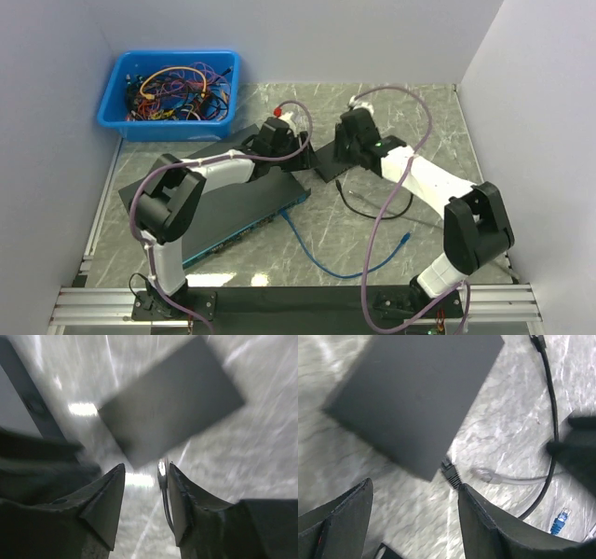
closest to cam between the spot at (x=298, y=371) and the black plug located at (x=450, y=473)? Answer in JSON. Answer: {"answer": "spot at (x=298, y=371)"}
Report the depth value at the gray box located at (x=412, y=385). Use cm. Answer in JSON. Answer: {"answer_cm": 18.8}
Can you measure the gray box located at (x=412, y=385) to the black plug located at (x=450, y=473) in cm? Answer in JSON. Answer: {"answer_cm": 9.4}
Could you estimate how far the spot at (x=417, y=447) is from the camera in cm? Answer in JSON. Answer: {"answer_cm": 19.5}
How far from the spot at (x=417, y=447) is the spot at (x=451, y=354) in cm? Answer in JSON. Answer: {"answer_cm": 8.3}
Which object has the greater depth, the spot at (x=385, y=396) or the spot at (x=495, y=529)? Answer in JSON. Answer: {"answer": "spot at (x=385, y=396)"}
